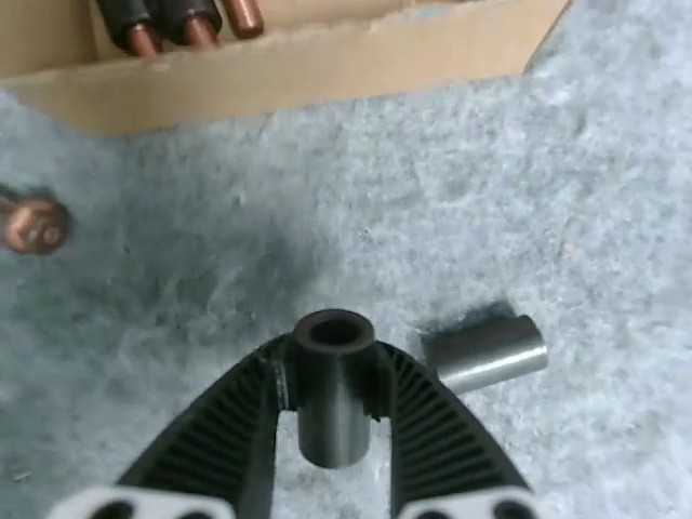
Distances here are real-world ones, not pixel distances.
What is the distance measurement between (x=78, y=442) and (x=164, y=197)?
8.8cm

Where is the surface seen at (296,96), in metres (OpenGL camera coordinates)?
(-0.021, 0.054, -0.163)

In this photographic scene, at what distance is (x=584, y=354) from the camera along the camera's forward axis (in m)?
0.163

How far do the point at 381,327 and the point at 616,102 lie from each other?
0.114 meters

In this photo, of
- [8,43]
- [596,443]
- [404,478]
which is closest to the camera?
[404,478]

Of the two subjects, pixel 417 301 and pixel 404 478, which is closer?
pixel 404 478

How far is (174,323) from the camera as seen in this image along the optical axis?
0.549 feet

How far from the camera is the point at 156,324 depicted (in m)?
0.167

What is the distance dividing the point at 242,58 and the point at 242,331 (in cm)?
8.6

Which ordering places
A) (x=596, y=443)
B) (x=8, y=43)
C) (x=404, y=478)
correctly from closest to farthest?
1. (x=404, y=478)
2. (x=8, y=43)
3. (x=596, y=443)

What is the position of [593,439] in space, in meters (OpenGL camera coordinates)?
(0.077, -0.059, -0.162)

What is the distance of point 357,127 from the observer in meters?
0.172

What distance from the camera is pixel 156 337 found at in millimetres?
167

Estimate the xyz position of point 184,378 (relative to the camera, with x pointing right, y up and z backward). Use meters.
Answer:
(-0.059, -0.040, -0.165)

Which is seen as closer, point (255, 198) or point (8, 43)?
point (8, 43)

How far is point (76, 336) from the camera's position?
16.8 cm

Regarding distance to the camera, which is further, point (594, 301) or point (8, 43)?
point (594, 301)

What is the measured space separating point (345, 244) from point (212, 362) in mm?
60

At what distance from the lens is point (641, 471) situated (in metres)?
0.161

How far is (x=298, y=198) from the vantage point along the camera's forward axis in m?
0.171

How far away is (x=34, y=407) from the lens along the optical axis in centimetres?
16.5

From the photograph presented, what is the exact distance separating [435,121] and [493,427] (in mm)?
106
